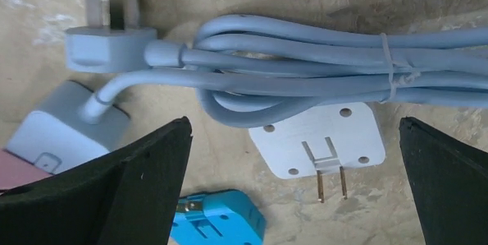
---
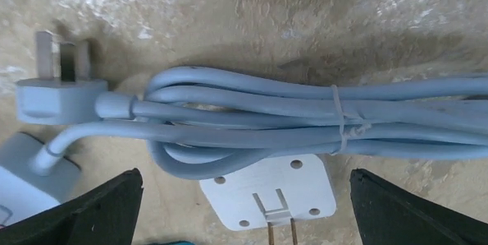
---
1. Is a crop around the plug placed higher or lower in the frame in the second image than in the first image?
lower
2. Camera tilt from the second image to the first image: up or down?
down
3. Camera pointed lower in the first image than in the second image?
yes
